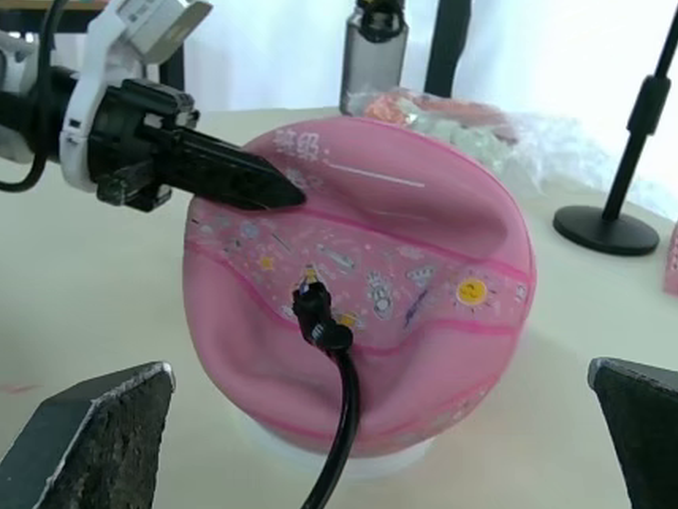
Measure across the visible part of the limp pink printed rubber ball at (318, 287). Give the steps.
Physical size ≈ 17.1 cm
Endpoints: (184, 287), (534, 287)
Apparent size = 534 - 184 = 350 px
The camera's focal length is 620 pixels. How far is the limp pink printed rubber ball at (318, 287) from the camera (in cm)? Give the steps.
Depth = focal length · physical size / apparent size = 620 · 17.1 / 350 = 30.3 cm
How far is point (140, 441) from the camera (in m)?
0.085
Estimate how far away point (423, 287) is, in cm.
30.0
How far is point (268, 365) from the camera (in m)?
0.296
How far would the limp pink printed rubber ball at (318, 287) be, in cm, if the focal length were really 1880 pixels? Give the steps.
Depth = focal length · physical size / apparent size = 1880 · 17.1 / 350 = 91.9 cm
